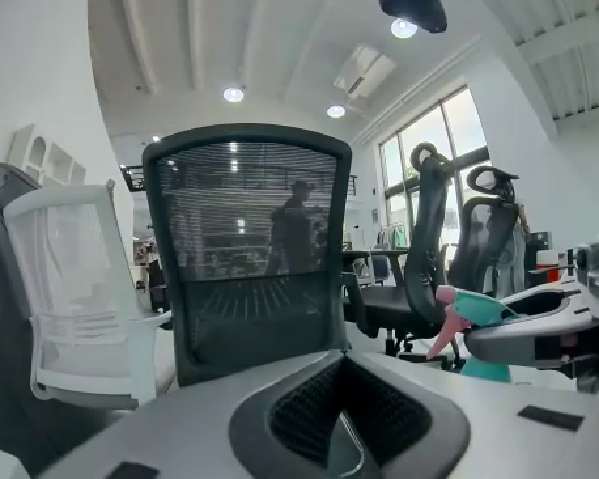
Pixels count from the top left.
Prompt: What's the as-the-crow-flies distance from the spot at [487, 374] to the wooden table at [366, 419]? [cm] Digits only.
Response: Not found

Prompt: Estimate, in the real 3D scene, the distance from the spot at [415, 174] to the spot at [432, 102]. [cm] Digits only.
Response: 175

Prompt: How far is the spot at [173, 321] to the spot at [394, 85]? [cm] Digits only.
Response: 558

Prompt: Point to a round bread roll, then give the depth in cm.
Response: Not in frame

